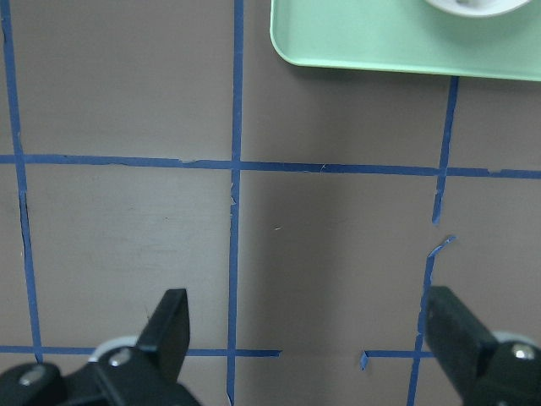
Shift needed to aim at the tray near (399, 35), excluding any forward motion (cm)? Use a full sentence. To face the tray head-on, the hand should translate 11.2 cm to the right and 15.8 cm up.
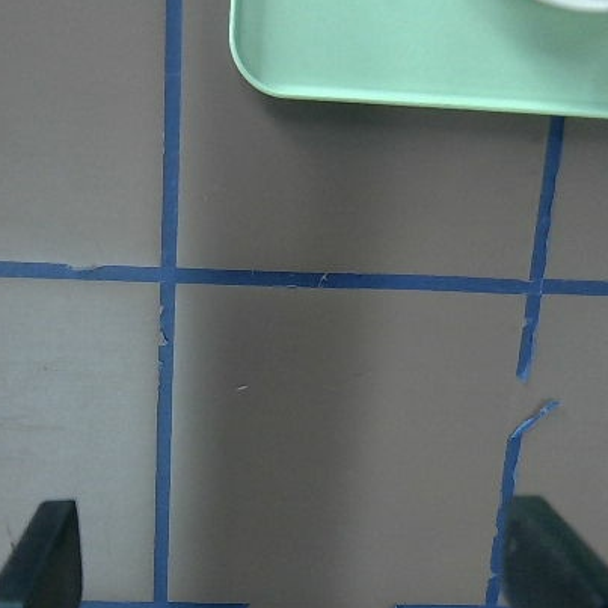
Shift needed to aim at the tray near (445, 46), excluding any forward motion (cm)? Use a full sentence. To face the tray head-on, the hand should translate 10.6 cm to the right and 16.0 cm up.
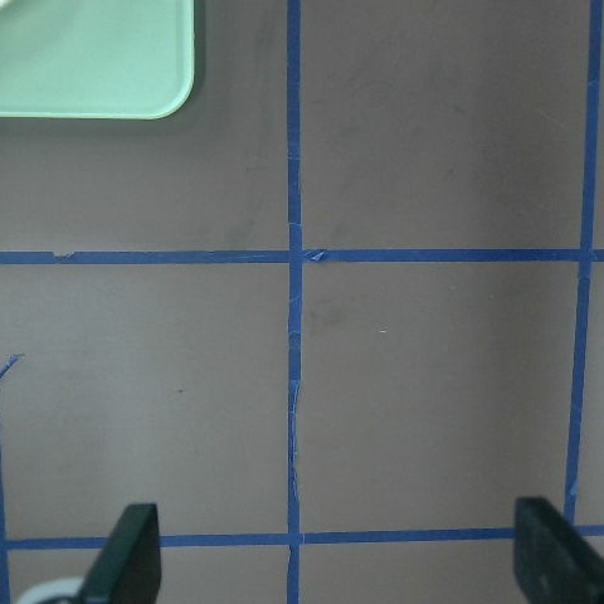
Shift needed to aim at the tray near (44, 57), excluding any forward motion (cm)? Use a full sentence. To face the tray head-on, the hand should translate 19.9 cm to the left and 21.4 cm up.
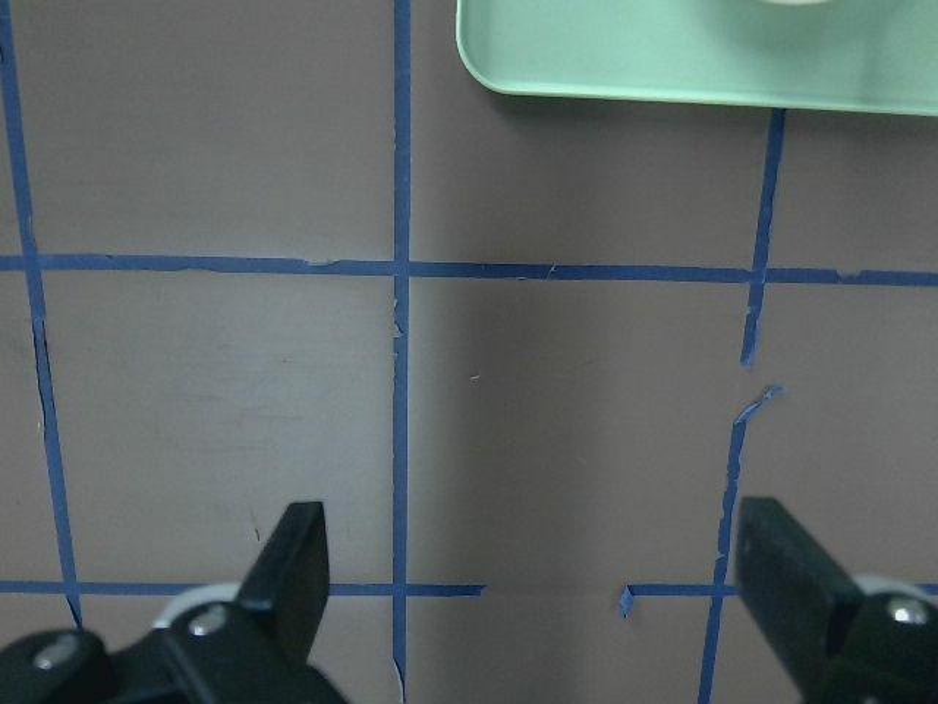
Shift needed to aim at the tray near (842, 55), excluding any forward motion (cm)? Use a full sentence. To face the tray head-on, the hand should translate 20.8 cm to the right and 16.4 cm up.
